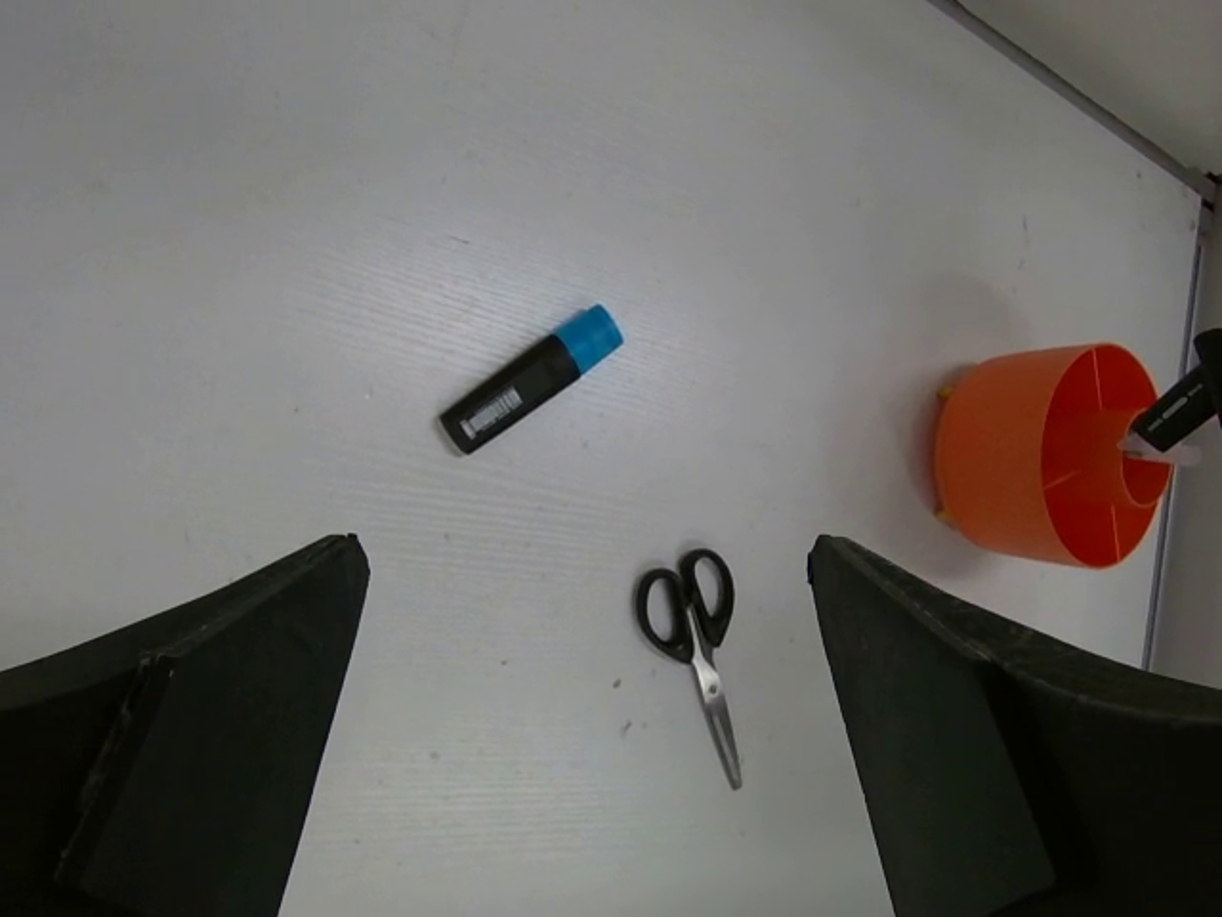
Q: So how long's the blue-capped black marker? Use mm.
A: Approximately 106mm.
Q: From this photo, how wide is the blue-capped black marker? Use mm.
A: Approximately 26mm.
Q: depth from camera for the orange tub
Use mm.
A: Approximately 452mm.
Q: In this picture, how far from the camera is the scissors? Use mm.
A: Approximately 442mm.
